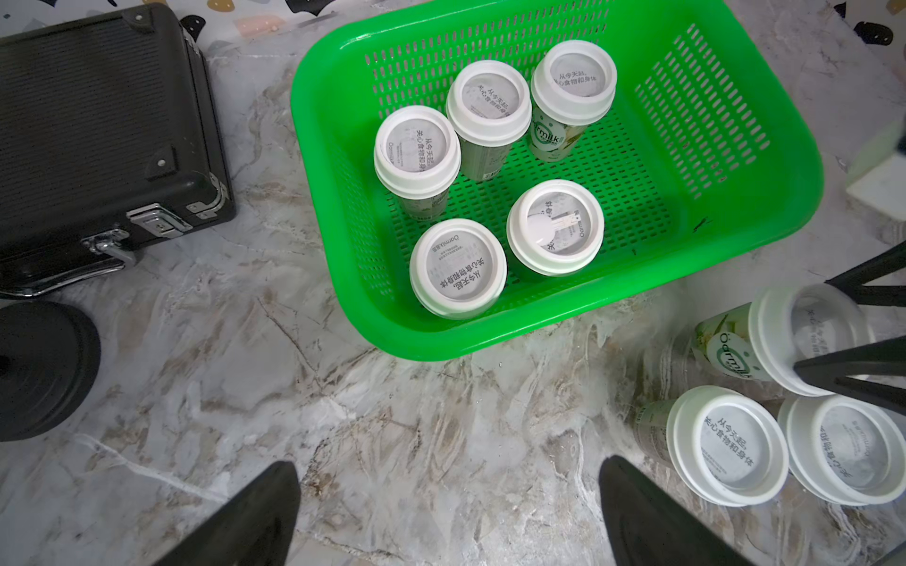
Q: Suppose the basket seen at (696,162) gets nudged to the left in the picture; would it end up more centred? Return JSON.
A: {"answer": "yes"}
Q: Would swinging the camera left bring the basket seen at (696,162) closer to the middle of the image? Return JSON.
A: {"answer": "no"}
